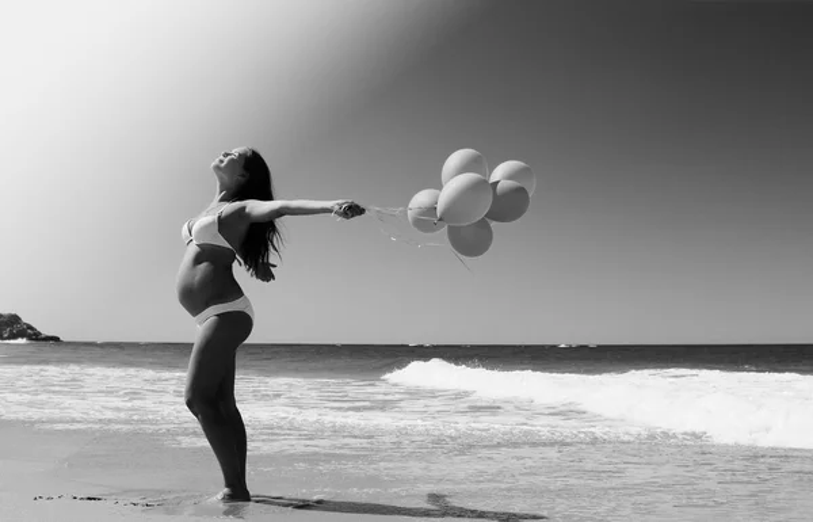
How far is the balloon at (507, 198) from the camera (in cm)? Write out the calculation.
Edge pixels: (485, 217), (527, 190)
True span: about 32.8 cm
Span in the image = sqrt((527 - 485)^2 + (217 - 190)^2) = 50 px
Focal length: about 800 px
Distance from the camera = focal length * true span / span in the image = 800 * 32.8 / 50 = 524.8 cm
